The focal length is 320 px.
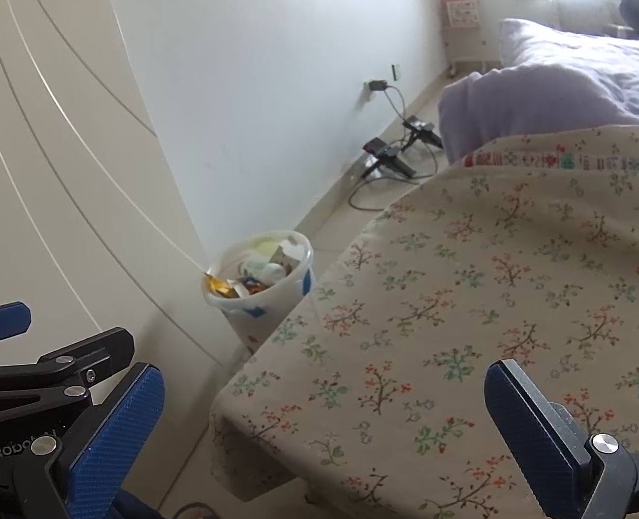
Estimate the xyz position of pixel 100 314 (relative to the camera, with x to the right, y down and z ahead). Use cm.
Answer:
(-34.7, 8.9, 42.9)

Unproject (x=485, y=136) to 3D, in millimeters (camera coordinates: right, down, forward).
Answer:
(262, -193, 445)

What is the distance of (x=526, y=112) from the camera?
0.38 metres

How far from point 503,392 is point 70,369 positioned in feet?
0.49

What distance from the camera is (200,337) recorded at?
0.62 meters

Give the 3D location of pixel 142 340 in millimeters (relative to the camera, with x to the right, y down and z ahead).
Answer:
(-309, 143, 501)

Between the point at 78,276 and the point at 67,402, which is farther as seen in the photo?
the point at 78,276

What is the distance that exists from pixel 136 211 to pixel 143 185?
4.7cm

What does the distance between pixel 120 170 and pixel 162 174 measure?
88mm

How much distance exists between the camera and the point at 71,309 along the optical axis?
15.21 inches

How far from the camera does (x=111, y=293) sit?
45.1 centimetres

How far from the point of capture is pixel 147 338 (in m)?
0.51

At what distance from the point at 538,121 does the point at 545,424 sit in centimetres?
47.0

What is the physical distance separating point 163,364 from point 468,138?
0.67m

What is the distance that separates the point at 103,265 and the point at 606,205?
29.44 inches

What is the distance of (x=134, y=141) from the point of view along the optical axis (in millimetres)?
470

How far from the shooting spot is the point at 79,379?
94 mm

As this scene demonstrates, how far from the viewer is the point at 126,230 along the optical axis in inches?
18.67

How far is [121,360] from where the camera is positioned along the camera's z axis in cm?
11.9
